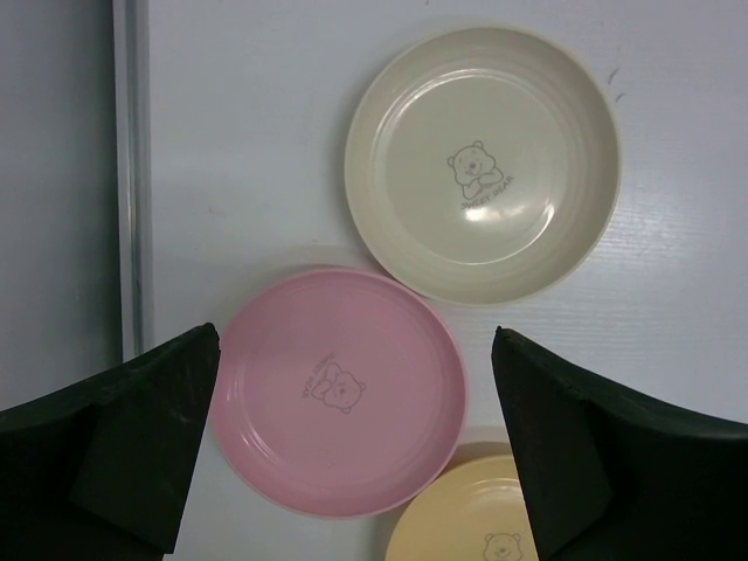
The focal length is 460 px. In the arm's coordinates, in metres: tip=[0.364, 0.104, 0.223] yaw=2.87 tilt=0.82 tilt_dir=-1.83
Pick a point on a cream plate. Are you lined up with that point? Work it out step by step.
Cream plate: at (485, 164)
Spot straight below the gripper: (372, 290)
Gap right in the picture ≈ 0.087 m
Gap up in the picture ≈ 0.095 m
Picture right, in the arm's axes = (cos(yaw), sin(yaw)) = (cos(2.87), sin(2.87)) = (-0.963, 0.268)
Picture up, in the arm's axes = (-sin(yaw), cos(yaw)) = (-0.268, -0.963)
Move = gap right × picture right + gap up × picture up = 0.087 × (-0.963, 0.268) + 0.095 × (-0.268, -0.963) = (-0.109, -0.068) m
New position = tip + move = (0.364, 0.104) + (-0.109, -0.068) = (0.255, 0.036) m
Distance to move = √((-0.109)² + (-0.068)²) = 0.128 m
Lined up (within 0.02 m)? 0.128 ≥ 0.02, so no
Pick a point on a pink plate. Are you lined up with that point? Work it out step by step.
Pink plate: at (338, 393)
Spot straight below the gripper: (372, 290)
Gap right in the picture ≈ -0.028 m
Gap up in the picture ≈ -0.083 m
Picture right, in the arm's axes = (cos(yaw), sin(yaw)) = (cos(2.87), sin(2.87)) = (-0.963, 0.268)
Picture up, in the arm's axes = (-sin(yaw), cos(yaw)) = (-0.268, -0.963)
Move = gap right × picture right + gap up × picture up = -0.028 × (-0.963, 0.268) + (-0.083) × (-0.268, -0.963) = (0.049, 0.072) m
New position = tip + move = (0.364, 0.104) + (0.049, 0.072) = (0.413, 0.176) m
Distance to move = √(0.049² + 0.072²) = 0.087 m
Lined up (within 0.02 m)? 0.087 ≥ 0.02, so no
